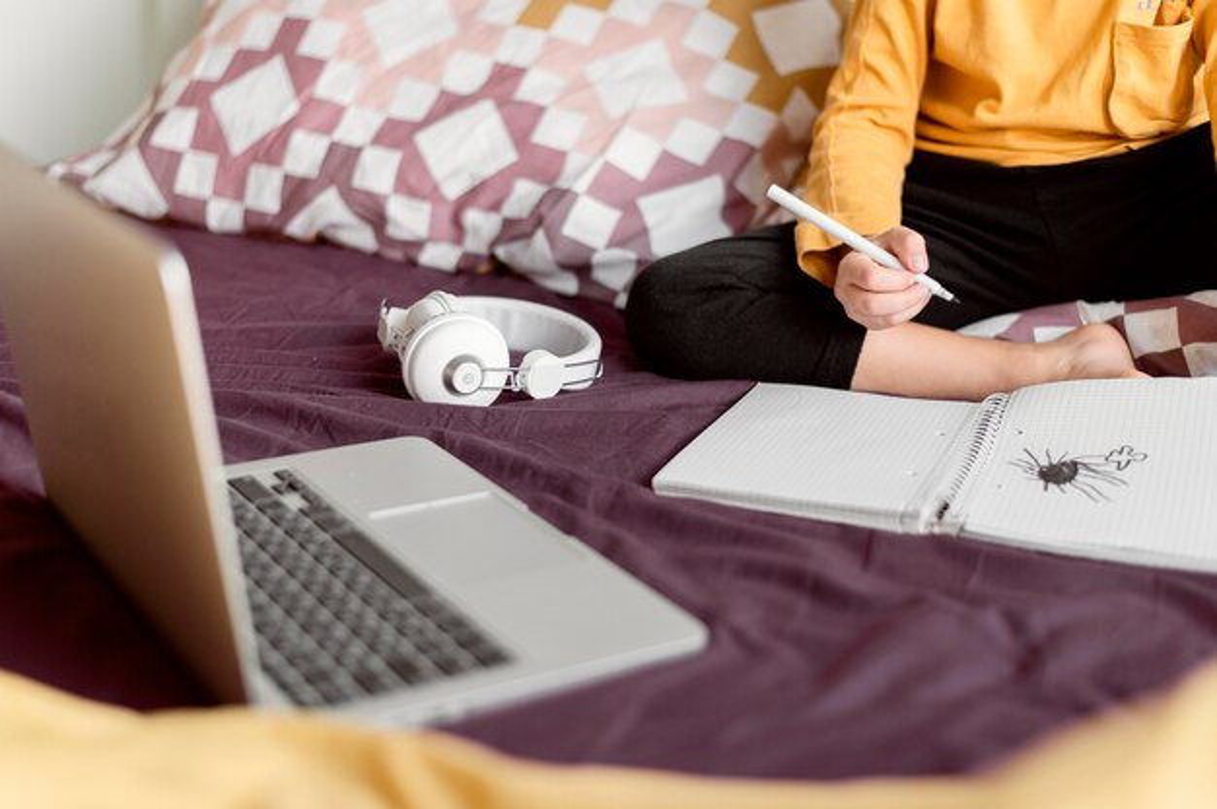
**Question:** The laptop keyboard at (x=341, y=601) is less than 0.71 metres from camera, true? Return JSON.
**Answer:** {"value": false}

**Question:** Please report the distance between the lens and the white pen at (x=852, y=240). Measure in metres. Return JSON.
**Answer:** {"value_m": 1.81}

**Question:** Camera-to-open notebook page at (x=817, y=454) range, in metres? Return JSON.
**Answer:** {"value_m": 1.71}

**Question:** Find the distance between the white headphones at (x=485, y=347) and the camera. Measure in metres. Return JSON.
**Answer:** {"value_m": 1.85}

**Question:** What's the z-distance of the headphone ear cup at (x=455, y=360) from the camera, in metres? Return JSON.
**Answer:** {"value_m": 1.84}

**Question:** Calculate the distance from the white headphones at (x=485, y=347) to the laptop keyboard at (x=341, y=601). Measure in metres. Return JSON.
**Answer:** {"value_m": 0.48}

